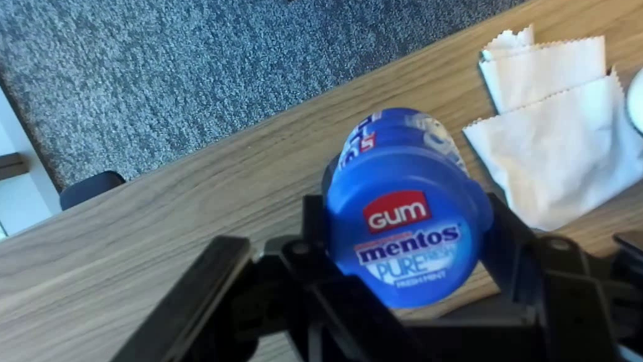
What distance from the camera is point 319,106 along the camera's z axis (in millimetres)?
341

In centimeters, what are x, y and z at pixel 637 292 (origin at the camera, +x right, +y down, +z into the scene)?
(7.8, 2.7, 11.2)

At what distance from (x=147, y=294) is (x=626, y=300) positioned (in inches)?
14.70

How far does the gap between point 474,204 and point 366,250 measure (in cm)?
3.7

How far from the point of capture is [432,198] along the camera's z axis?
0.137 m

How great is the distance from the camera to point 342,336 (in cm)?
8.7

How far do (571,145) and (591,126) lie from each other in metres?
0.018

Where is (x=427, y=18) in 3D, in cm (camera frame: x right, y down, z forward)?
(23.5, -36.0, 100.0)

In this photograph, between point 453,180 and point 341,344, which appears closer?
point 341,344

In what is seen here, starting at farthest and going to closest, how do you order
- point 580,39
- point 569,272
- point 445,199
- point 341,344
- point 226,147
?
point 226,147 → point 580,39 → point 445,199 → point 569,272 → point 341,344

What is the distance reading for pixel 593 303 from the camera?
9.3cm

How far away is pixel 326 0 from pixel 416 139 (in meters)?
0.954

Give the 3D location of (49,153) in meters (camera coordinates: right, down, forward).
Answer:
(-0.727, -0.074, 1.213)

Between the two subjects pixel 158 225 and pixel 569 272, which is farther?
pixel 158 225

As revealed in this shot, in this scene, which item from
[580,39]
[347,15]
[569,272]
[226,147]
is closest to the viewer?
[569,272]

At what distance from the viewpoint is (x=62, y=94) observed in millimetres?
1168

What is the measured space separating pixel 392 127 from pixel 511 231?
59 millimetres

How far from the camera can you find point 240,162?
14.24 inches

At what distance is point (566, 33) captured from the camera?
0.306 m

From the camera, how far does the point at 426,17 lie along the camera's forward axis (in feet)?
3.281

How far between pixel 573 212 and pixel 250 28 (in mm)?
903

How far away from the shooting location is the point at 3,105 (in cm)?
118.0

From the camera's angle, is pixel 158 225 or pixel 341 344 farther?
pixel 158 225
